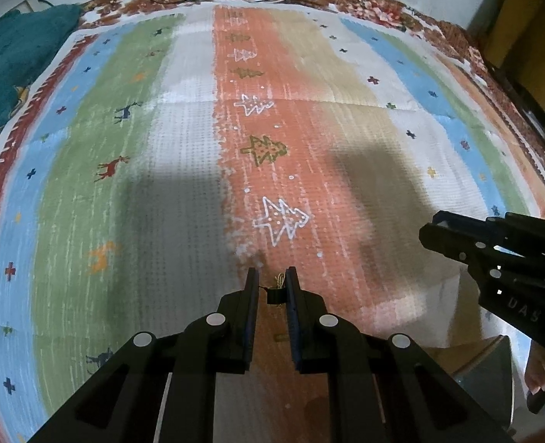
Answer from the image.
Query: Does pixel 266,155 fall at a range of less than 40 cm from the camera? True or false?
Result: true
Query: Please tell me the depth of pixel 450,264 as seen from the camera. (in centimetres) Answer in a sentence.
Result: The depth of pixel 450,264 is 17.8 cm.
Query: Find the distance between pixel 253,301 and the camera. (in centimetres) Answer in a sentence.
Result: The camera sees pixel 253,301 at a depth of 9.5 cm.
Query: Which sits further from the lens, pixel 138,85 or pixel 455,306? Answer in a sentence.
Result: Of pixel 455,306 and pixel 138,85, the one sitting further away is pixel 138,85.
